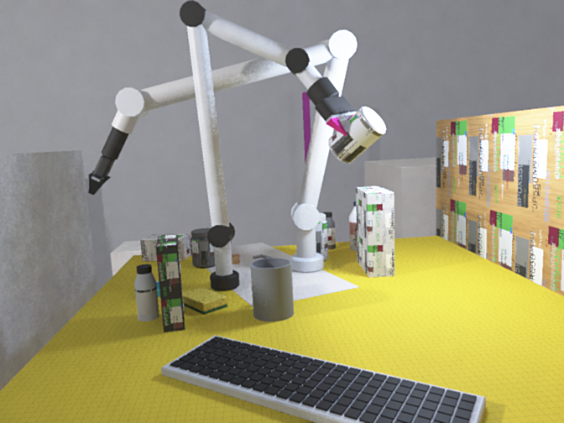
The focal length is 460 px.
camera proximity the surface at (232,282) vs the bottle at (146,294): the bottle at (146,294)
the surface at (268,377) distance from viewpoint: 0.647 meters
deeper object, the can at (357,135) vs the box at (170,283): the can
